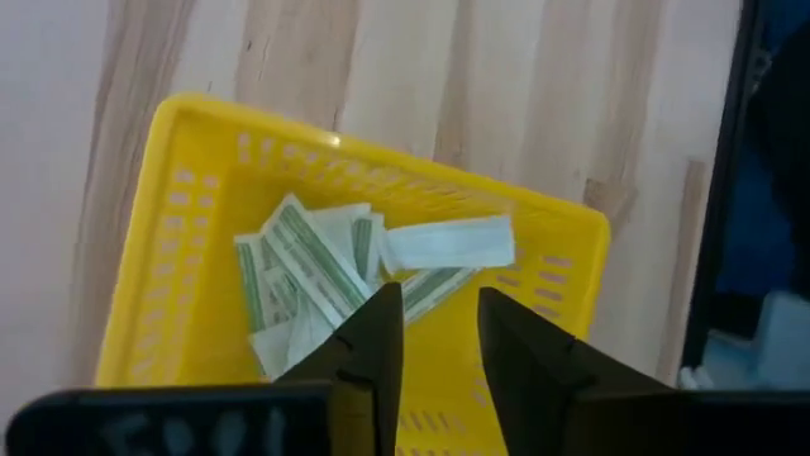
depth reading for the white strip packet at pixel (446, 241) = 16.5 cm
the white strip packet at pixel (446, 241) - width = 2.0 cm
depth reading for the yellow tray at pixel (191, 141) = 11.4 cm
